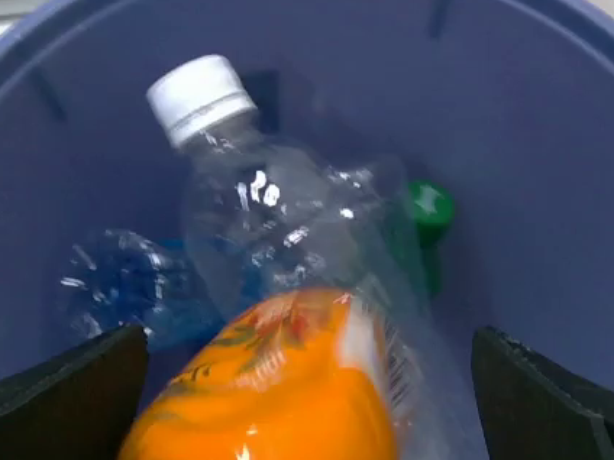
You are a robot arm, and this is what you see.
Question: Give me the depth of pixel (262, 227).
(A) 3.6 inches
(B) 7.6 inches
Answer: B

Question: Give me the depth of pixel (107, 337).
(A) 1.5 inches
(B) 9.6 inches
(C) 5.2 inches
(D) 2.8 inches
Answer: C

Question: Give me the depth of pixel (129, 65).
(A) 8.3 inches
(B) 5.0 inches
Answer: A

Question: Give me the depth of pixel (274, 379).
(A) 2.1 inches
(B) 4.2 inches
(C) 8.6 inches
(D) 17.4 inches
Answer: B

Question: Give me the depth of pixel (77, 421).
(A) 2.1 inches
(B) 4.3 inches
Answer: B

